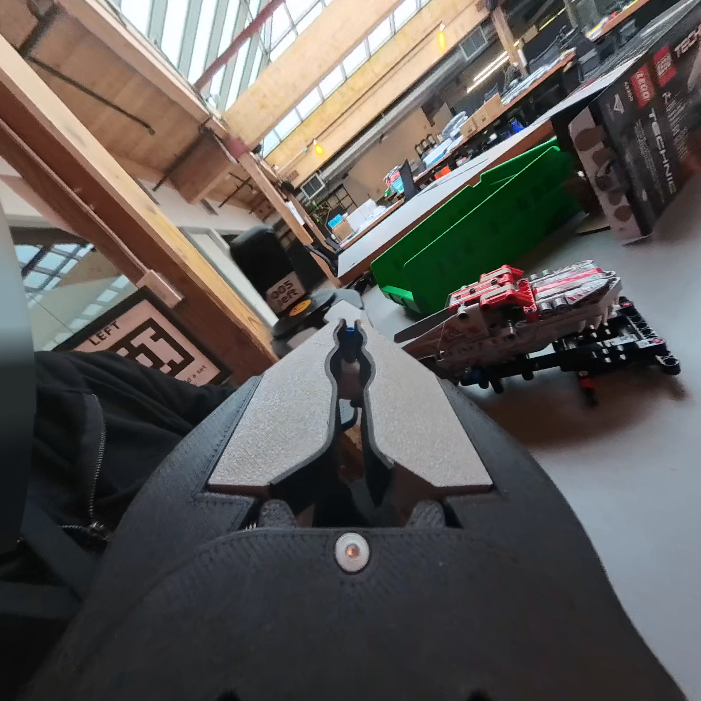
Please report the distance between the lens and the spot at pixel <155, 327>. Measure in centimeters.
75.3 centimeters

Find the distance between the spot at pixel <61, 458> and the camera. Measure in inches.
10.9 inches

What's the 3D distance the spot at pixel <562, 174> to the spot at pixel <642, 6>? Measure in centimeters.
217.8 centimeters

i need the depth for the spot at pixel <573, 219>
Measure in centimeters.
42.0 centimeters

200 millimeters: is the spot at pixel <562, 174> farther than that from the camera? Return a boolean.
true

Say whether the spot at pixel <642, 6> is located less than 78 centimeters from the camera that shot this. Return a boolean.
false

